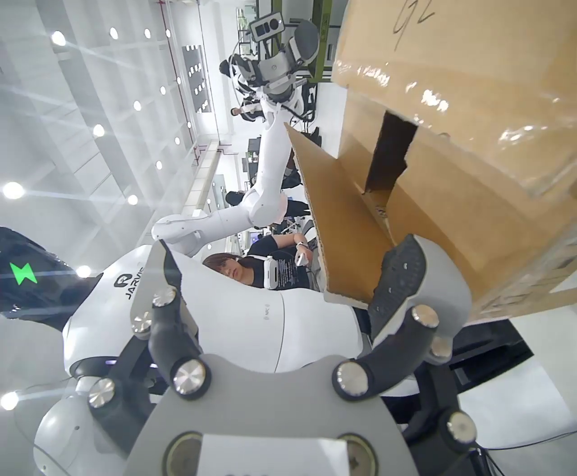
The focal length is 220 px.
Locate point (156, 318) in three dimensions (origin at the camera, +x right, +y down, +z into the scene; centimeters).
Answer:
(-4.5, 3.1, 7.6)

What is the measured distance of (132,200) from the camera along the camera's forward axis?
4.41 metres

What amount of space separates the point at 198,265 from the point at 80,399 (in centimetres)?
31.1

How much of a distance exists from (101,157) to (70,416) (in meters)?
4.75

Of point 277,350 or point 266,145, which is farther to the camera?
point 266,145

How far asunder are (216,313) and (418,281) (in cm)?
44.4

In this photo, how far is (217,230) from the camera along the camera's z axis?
66.8 centimetres

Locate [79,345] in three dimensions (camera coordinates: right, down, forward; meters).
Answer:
(-0.360, 0.202, 0.354)

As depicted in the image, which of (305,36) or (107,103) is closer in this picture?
(305,36)

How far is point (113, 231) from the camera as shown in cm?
397.1

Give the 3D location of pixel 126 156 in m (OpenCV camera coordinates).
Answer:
(-3.162, -1.510, 4.210)

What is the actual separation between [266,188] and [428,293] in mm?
590

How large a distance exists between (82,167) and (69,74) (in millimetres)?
1432

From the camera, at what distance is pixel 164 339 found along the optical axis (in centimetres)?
6.8

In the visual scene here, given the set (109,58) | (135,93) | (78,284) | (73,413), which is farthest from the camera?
(135,93)

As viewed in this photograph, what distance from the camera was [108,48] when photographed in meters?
3.58

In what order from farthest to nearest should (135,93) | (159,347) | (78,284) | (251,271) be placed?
1. (135,93)
2. (251,271)
3. (78,284)
4. (159,347)

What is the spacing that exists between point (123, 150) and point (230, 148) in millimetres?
3135

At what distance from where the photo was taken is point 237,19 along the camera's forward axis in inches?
189.09

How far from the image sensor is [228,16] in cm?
479.9

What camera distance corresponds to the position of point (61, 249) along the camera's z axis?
3063mm

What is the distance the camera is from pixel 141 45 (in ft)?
14.21

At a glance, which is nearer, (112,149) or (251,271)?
(251,271)
